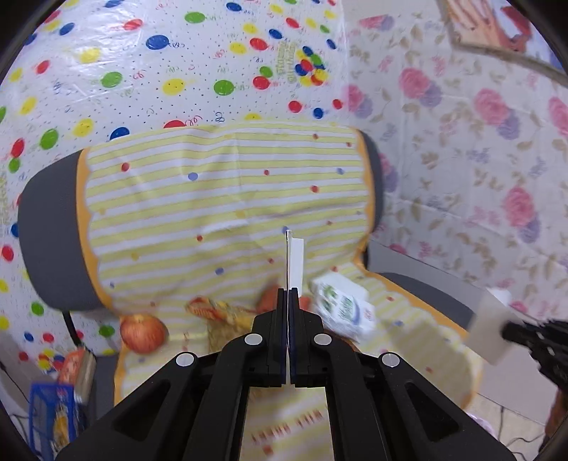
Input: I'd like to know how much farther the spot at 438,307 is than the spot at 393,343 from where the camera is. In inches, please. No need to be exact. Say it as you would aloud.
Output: Two inches
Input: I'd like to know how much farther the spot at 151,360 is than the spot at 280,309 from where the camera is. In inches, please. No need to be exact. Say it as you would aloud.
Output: Seven inches
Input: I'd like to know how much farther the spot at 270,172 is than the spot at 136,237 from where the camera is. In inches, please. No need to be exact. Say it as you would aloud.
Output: Four inches
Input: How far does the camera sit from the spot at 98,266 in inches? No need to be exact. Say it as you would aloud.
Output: Ten inches
